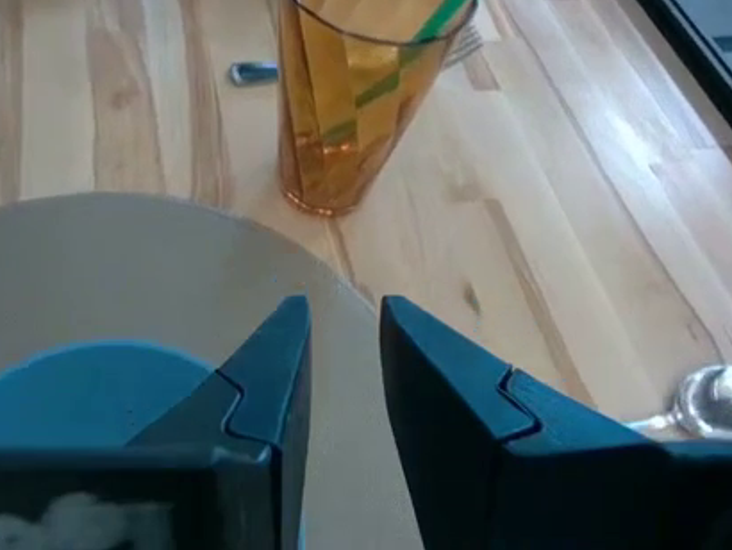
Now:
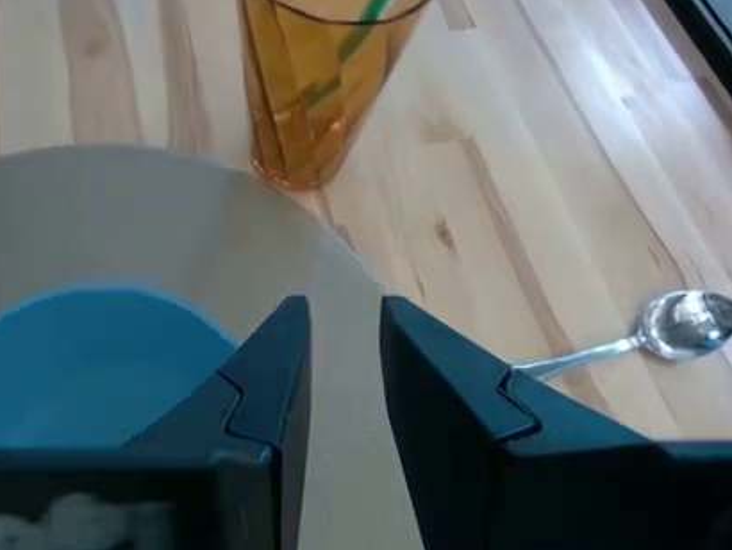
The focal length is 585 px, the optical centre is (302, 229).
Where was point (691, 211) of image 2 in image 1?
[725, 281]
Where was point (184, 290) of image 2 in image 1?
[199, 346]
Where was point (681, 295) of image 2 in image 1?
[719, 370]
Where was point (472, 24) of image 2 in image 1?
[496, 85]
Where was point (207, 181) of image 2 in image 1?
[228, 234]
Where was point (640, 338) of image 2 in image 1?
[676, 415]
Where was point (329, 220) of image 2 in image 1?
[350, 279]
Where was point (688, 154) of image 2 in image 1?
[718, 222]
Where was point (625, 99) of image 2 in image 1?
[653, 166]
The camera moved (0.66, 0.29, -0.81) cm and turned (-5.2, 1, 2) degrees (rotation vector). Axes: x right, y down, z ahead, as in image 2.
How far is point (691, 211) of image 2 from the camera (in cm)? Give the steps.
Match in image 1: (725, 281)
Lens distortion: small
With the camera's turn undone = (725, 281) rotated by (5.2, -1, -2) degrees = (709, 213)
Disparity in x = 709 - 691 = 18 px
Pixels from centre = 709 - 302 = 407 px
Depth = (focal length * move right - pixels from centre * move ahead) / disparity = (585 * 0.66 - 407 * (-0.81)) / 18 = (386.1 - (-329.67)) / 18 = 715.77 / 18 = 39.8 cm
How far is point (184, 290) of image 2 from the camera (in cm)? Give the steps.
Match in image 1: (199, 346)
Lens distortion: small
With the camera's turn undone = (199, 346) rotated by (5.2, -1, -2) degrees = (193, 296)
Disparity in x = 193 - 184 = 9 px, too small to triangulate
Depth ≈ 33.2 cm
